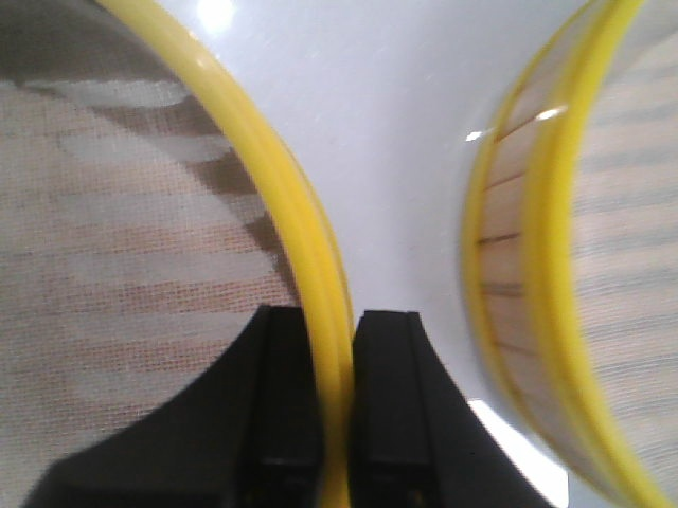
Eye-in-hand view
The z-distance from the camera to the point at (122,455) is 7 centimetres.
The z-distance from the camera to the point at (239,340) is 10 centimetres.
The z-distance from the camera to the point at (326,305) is 10 centimetres.
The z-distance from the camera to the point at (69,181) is 17 centimetres.
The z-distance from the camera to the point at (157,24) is 10 centimetres.
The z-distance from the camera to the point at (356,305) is 19 centimetres.
